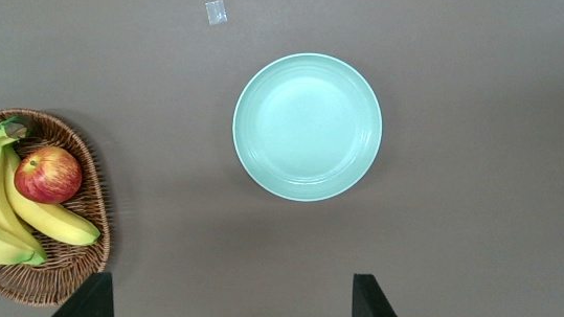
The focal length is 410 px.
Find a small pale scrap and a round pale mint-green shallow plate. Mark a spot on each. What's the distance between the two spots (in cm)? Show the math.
Small pale scrap: at (216, 8), depth ≈ 54.6 cm
Round pale mint-green shallow plate: at (309, 116), depth ≈ 55.7 cm
Gap across the image ≈ 19.2 cm
Depth gap = 55.7 - 54.6 = 1.1 cm
Distance = sqrt(gap across the image^2 + depth gap^2) = sqrt(19.2^2 + 1.1^2) = 19.2 cm
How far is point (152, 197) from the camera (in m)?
0.578
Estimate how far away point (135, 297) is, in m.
0.595
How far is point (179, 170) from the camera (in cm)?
57.2
